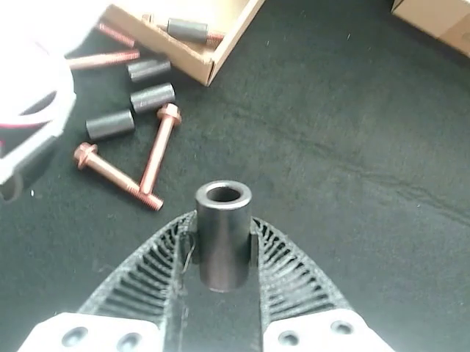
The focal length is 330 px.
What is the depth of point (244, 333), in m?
0.270
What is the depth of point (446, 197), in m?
0.350
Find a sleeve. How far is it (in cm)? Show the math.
Location: (224, 246)
Endpoints: (220, 292), (225, 180)
Size in the image = √((225 - 220)² + (292 - 180)²) = 112 px
Physical size ≈ 4.3 cm
Depth = focal length × physical size / size in the image = 330 × 4.3 / 112 = 12.7 cm
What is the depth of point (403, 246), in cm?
32.3
